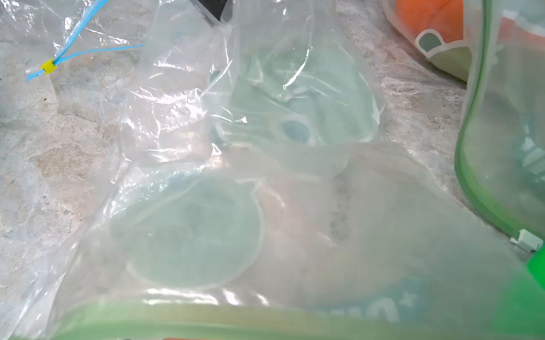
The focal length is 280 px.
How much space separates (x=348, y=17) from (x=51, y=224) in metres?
0.378

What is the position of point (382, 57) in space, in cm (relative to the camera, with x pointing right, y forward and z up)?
(11.4, 33.7, 11.1)

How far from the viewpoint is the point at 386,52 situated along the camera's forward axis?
0.342 meters

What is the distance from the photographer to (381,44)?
34.8cm

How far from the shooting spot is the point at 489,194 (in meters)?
0.236

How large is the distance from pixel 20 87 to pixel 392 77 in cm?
39.6

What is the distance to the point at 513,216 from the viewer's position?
233 mm

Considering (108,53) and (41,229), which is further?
(108,53)

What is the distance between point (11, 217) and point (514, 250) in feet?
1.251

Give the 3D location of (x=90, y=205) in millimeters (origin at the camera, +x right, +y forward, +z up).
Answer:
(-151, 216, -27)

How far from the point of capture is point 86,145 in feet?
0.809

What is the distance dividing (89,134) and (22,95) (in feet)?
0.344

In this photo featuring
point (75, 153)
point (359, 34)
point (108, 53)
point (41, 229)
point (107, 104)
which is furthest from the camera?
point (359, 34)

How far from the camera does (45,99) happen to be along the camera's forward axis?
0.273 m

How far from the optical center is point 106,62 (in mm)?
309

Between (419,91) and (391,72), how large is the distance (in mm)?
33

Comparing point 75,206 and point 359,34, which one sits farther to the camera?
point 359,34

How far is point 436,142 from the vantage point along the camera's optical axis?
0.276 metres

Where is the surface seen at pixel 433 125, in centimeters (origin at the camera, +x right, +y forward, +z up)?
(14.2, 28.7, 3.6)

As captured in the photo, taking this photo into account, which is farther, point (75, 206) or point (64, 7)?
point (64, 7)

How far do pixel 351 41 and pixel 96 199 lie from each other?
0.308 metres

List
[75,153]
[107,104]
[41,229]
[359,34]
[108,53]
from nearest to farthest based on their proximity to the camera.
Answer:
[41,229] → [75,153] → [107,104] → [108,53] → [359,34]

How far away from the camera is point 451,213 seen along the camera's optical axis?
23.7 cm
